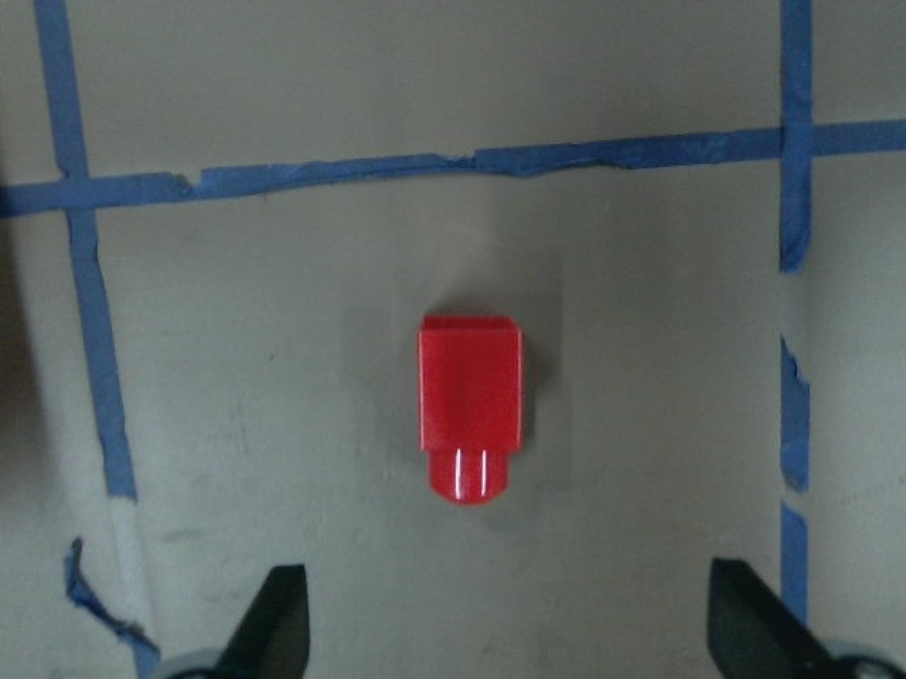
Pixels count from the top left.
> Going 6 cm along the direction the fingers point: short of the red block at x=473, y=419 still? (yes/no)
no
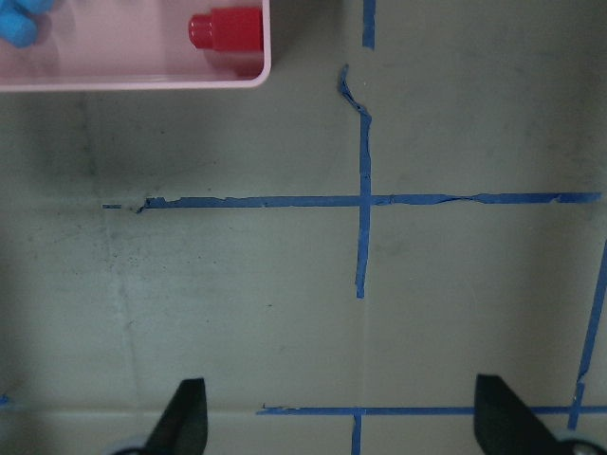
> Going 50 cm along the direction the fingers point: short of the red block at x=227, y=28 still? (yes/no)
no
